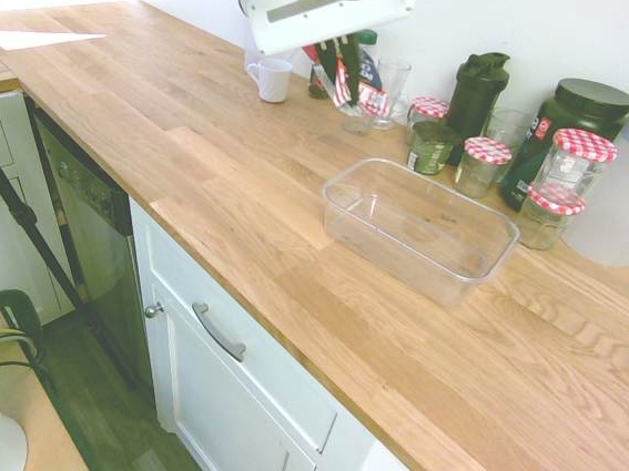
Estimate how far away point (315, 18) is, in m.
0.521
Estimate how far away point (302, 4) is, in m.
0.519
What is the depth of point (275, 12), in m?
0.534
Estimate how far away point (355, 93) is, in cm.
57.8
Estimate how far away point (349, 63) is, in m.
0.553
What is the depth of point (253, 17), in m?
0.543
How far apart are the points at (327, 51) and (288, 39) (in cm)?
5.2
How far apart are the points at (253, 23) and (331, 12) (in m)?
0.101
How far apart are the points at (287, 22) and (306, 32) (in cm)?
2.6
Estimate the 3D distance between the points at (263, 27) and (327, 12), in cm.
8.5
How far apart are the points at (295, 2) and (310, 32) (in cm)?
3.8
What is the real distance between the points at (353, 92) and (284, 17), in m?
0.132
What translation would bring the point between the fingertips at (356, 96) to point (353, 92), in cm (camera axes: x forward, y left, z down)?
-1.5, 0.7, -0.2
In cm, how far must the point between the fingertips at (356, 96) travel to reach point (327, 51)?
7.7
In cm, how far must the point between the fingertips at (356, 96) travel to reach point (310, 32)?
11.1
